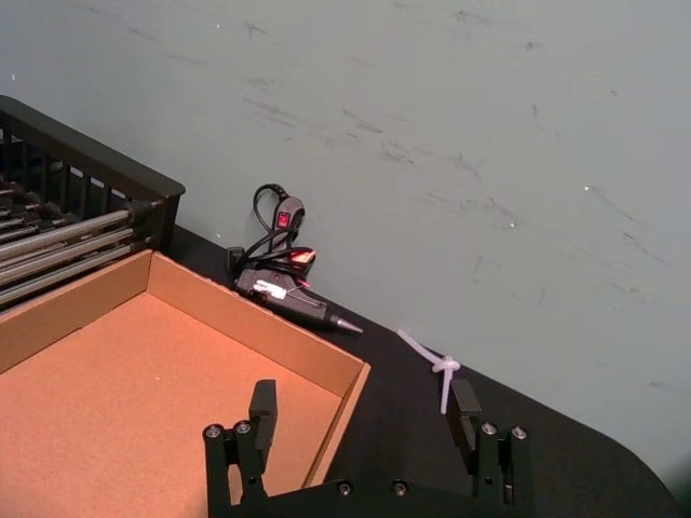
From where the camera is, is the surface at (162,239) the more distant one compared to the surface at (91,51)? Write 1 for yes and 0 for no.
0

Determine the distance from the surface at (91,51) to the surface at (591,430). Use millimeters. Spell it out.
six hundred thirty-six millimetres

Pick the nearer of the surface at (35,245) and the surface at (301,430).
the surface at (35,245)

